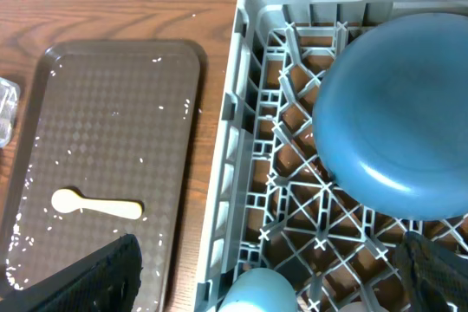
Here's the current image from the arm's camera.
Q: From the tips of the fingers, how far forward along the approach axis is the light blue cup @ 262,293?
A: 10.3 cm.
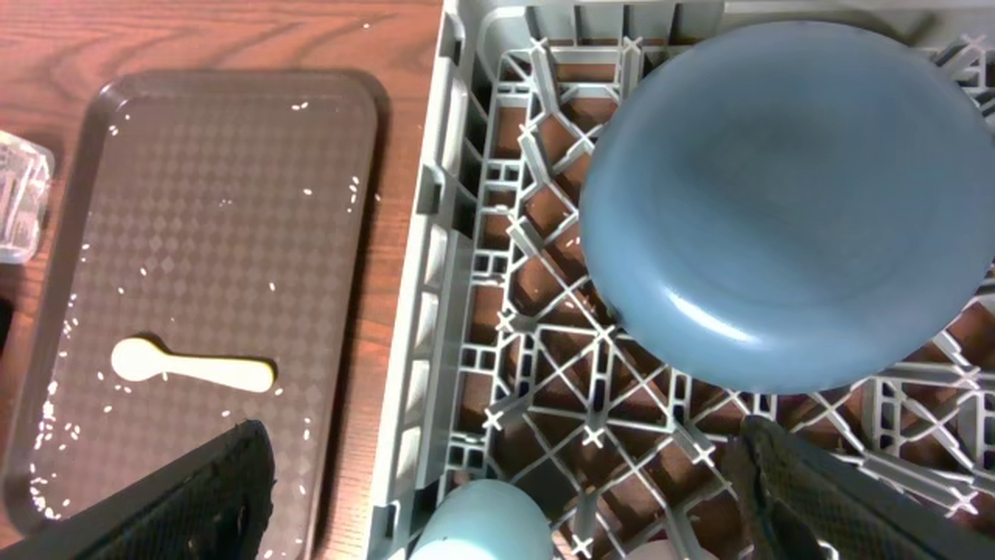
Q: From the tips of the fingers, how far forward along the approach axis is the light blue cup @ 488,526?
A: 10.2 cm.
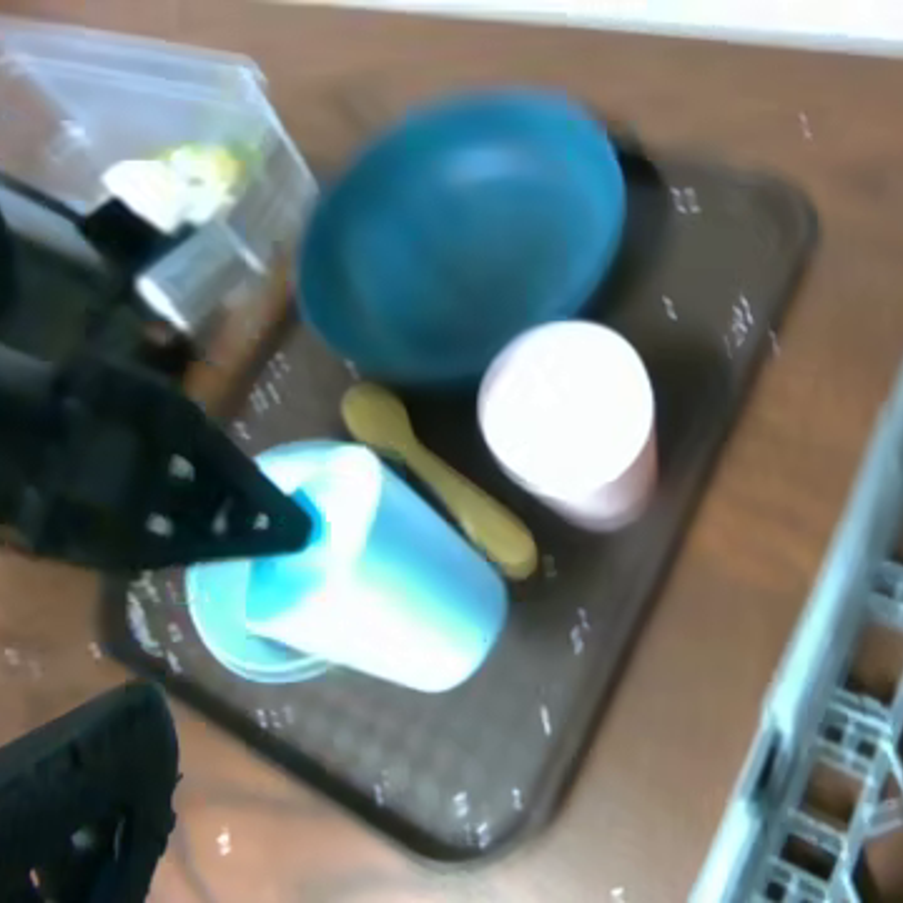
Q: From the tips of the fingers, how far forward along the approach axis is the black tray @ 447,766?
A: 21.9 cm.
